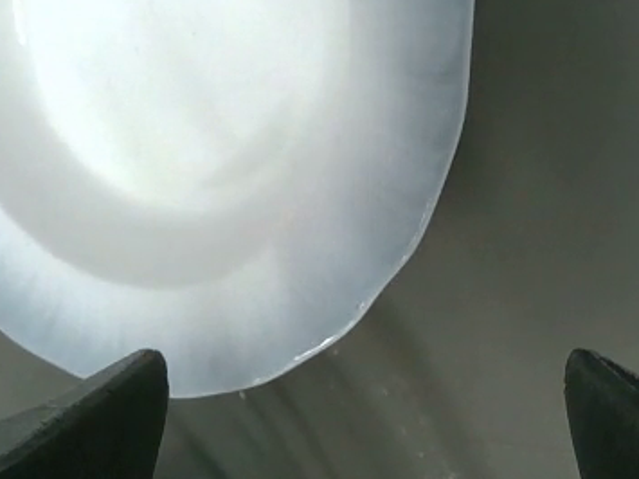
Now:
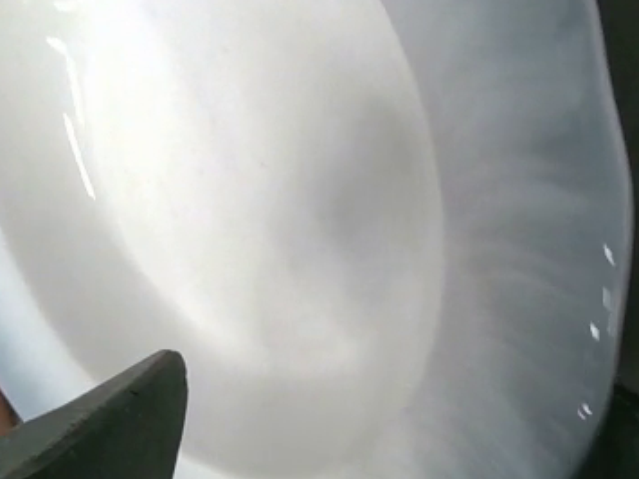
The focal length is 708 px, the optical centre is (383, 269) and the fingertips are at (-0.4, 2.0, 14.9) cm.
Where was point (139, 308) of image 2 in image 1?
[66, 174]
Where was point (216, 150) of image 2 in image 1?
[154, 25]
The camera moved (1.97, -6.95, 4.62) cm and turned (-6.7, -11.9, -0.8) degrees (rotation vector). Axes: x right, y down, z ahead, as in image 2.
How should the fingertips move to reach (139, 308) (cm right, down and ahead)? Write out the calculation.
Same point in image 1: (66, 174)
Lens distortion: small
With the camera's turn undone = (66, 174) rotated by (6.7, 11.9, 0.8) degrees = (227, 94)
Shift in y = 94 - 308 = -214 px
Pixels from centre = 94 - 269 = -175 px
Depth = (focal length · move down - pixels from centre · move ahead) / shift = (708 · (-6.95) - (-175) · 4.62) / (-214) = (-4920.6 - (-808.5)) / (-214) = -4112.1 / (-214) = 19.2 cm
Right of the camera = (x - centre x) · depth / focal length = (139 - 383) · 19.2 / 708 = -6.6 cm
Down from the camera = (y - centre y) · depth / focal length = (308 - 269) · 19.2 / 708 = 1.1 cm
Offset = (right, down, depth) - fingertips = (-6.6, 1.1, 19.2) - (-0.4, 2.0, 14.9) = (-6.2, -0.9, 4.3) cm
Would the fingertips close on that exact spot? no
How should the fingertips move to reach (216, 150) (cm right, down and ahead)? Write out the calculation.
Same point in image 1: (154, 25)
Lens distortion: small
With the camera's turn undone = (154, 25) rotated by (6.7, 11.9, 0.8) degrees = (305, -61)
Shift in y = -61 - 150 = -211 px
Pixels from centre = -61 - 269 = -330 px
Depth = (focal length · move down - pixels from centre · move ahead) / shift = (708 · (-6.95) - (-330) · 4.62) / (-211) = (-4920.6 - (-1524.6)) / (-211) = -3396 / (-211) = 16.1 cm
Right of the camera = (x - centre x) · depth / focal length = (216 - 383) · 16.1 / 708 = -3.8 cm
Down from the camera = (y - centre y) · depth / focal length = (150 - 269) · 16.1 / 708 = -2.7 cm
Offset = (right, down, depth) - fingertips = (-3.8, -2.7, 16.1) - (-0.4, 2.0, 14.9) = (-3.4, -4.7, 1.2) cm
Would the fingertips close on that exact spot? no
